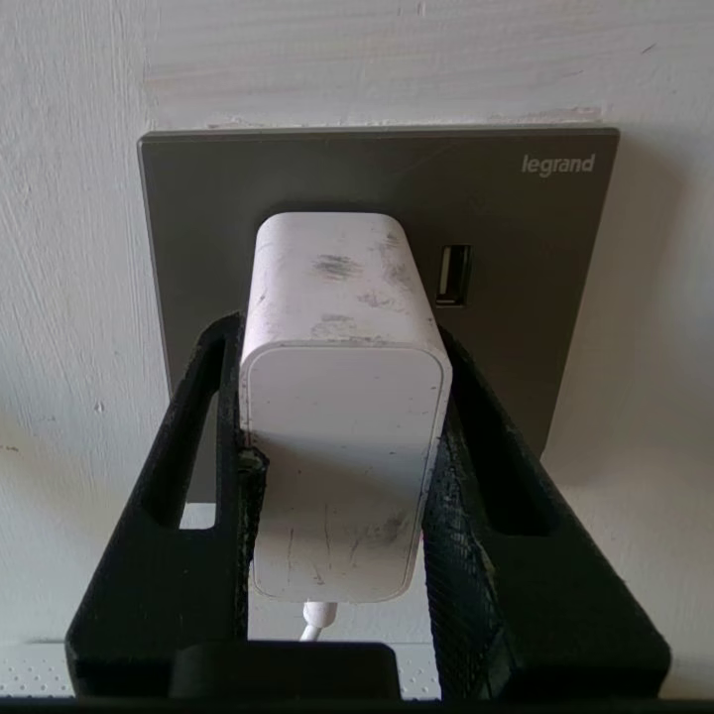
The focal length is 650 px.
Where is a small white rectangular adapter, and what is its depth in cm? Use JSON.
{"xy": [340, 396], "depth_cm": 8.4}
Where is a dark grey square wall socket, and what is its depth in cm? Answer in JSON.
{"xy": [528, 228], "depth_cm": 11.2}
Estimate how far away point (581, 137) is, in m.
0.105
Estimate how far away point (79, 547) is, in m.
0.172
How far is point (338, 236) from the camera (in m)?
0.105
